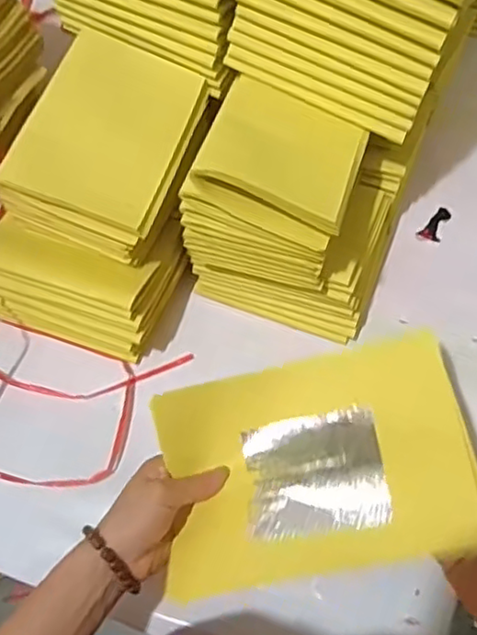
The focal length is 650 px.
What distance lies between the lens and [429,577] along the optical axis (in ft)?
1.710

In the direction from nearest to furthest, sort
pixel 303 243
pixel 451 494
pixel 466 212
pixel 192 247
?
1. pixel 451 494
2. pixel 303 243
3. pixel 192 247
4. pixel 466 212

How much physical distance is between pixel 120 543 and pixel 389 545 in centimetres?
19.1

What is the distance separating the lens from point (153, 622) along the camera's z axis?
0.534 meters

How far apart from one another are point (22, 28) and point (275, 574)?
0.595m

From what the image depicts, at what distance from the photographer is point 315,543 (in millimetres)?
465

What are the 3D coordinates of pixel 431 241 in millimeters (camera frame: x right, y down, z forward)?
(198, -78, 656)

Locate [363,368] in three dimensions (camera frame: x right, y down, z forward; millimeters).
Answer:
(98, 40, 498)

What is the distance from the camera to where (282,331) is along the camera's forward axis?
63.6 centimetres

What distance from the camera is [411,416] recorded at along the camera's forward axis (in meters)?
0.478

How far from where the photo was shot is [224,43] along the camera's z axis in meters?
0.538

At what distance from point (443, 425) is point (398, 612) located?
0.174 meters

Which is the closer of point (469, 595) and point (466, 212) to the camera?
point (469, 595)

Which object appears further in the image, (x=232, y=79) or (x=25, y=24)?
(x=25, y=24)

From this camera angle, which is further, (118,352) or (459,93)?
(459,93)

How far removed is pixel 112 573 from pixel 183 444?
104 millimetres

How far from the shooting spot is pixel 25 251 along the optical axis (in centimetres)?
59.5

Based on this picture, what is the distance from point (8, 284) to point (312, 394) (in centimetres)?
30.7

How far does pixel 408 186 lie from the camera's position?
2.242ft

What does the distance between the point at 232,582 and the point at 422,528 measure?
0.467 feet

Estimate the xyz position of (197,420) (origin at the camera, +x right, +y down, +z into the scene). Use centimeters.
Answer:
(-3.1, 8.0, 49.8)

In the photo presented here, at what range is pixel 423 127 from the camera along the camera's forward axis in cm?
67.2

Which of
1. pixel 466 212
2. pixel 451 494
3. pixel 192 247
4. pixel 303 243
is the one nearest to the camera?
pixel 451 494
